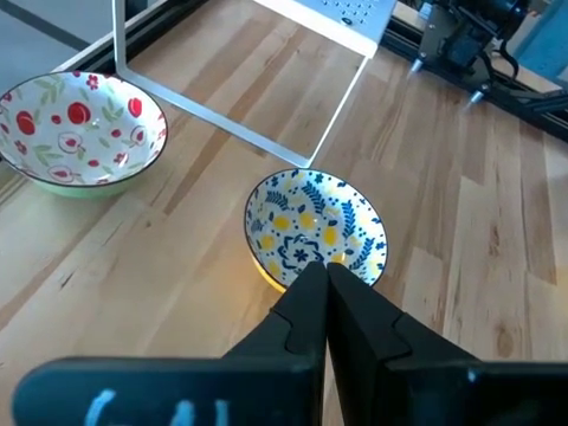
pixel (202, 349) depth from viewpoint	0.282 metres
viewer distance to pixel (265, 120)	0.437 metres
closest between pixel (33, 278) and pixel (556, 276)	pixel (33, 278)
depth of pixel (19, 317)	0.260 metres
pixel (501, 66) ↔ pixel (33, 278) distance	0.718 metres
